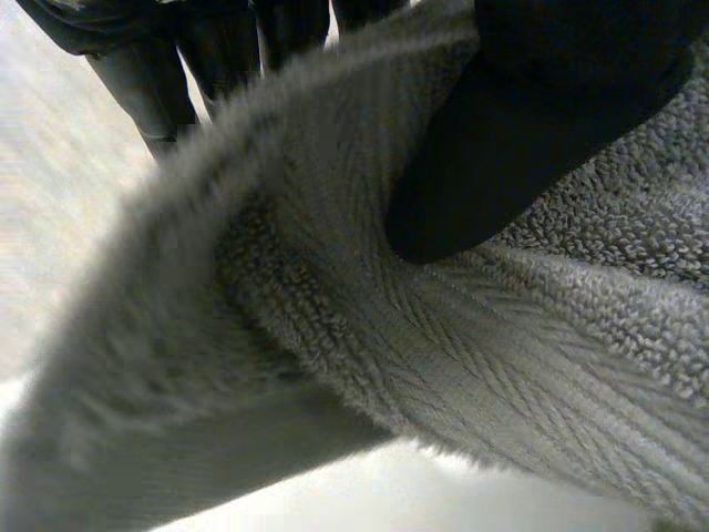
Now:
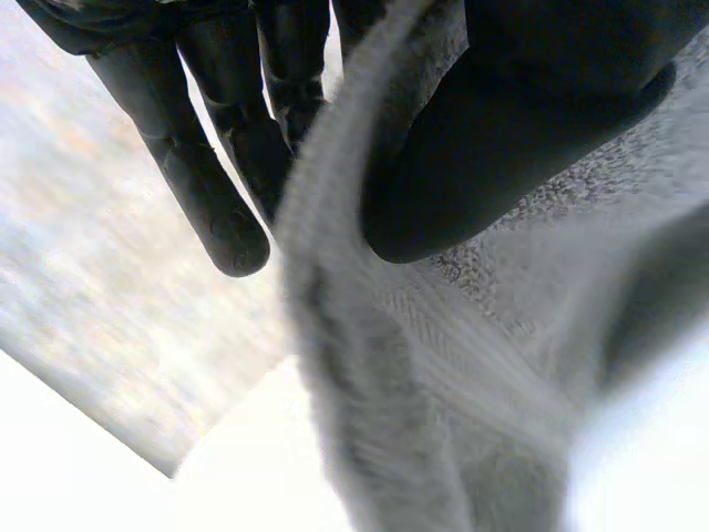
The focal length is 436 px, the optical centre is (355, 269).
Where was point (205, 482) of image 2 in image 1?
out of view
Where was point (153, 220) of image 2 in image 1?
out of view
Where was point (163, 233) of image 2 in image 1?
out of view
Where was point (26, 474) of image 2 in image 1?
out of view
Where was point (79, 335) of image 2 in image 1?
out of view
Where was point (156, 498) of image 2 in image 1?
out of view
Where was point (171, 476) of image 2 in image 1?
out of view
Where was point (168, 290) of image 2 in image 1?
out of view
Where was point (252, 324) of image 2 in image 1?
[39, 297]
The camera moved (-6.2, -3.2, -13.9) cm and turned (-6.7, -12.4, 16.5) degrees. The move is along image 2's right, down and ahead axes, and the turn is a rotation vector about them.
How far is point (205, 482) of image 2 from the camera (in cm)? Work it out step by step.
Same point in image 1: out of view, so can't triangulate
Estimated depth ≈ 59.0 cm
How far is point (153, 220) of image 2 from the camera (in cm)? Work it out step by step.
Same point in image 1: out of view, so can't triangulate
Estimated depth ≈ 61.9 cm
